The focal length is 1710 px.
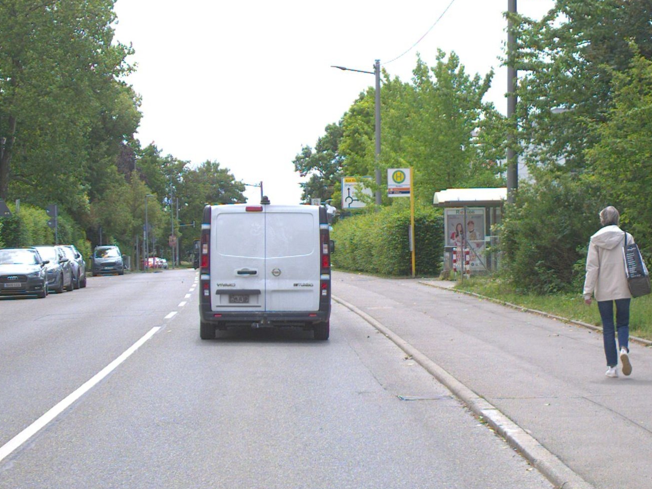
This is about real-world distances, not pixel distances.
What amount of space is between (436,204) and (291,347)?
34.4 metres

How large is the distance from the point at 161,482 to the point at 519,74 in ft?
94.7

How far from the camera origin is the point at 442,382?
1779cm

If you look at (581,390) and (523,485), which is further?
(581,390)

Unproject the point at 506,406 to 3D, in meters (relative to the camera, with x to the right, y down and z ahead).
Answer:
(1.55, 1.38, 14.73)

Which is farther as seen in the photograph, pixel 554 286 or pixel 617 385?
pixel 554 286

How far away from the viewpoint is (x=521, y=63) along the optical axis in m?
36.0

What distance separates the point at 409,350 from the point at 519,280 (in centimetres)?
1739

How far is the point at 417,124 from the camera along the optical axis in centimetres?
6859

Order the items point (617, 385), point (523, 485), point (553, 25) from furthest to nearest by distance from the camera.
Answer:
1. point (553, 25)
2. point (617, 385)
3. point (523, 485)

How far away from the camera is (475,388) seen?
16.5 meters

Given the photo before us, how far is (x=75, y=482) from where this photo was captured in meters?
10.5

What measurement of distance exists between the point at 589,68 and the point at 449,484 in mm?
26068

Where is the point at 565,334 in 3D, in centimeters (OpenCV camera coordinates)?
(345, 128, 2477)

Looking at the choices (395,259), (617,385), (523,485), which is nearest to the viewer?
(523,485)

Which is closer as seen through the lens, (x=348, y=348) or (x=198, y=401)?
(x=198, y=401)

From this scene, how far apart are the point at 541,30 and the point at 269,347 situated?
16991 mm

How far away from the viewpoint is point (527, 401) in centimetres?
1511

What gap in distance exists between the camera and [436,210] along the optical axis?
56.3 meters

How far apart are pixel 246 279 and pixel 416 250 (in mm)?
32910

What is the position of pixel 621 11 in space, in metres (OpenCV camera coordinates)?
(5.96, -4.68, 34.73)

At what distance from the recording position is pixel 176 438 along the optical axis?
41.7 ft

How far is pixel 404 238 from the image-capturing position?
56.8 metres
